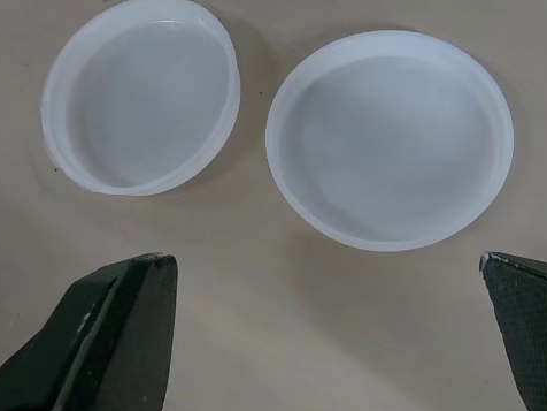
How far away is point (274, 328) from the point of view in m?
0.112

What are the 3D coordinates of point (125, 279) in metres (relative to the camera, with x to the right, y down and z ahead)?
(-0.023, 0.012, 0.070)

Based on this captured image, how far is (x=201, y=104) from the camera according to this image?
136 millimetres

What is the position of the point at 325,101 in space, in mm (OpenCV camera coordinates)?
(15, -29, 126)

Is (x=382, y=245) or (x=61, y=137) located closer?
(x=382, y=245)

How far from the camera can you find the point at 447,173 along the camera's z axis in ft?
0.373

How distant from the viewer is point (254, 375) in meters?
0.109

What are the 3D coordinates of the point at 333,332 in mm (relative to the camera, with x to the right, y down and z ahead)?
(15, 31, 109)

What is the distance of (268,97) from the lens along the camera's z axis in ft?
0.434

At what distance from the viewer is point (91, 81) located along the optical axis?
147mm

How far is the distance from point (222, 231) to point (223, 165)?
0.77 inches

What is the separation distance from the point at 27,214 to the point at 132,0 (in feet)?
0.245

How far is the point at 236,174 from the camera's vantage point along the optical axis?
127 millimetres

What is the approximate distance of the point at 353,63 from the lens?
12.5cm

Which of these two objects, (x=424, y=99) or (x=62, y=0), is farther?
(x=62, y=0)

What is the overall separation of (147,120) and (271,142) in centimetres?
4.2

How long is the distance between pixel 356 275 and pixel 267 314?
0.025m

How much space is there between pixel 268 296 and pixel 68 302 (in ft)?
0.189

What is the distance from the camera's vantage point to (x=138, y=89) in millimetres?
142

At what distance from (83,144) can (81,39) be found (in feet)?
0.113
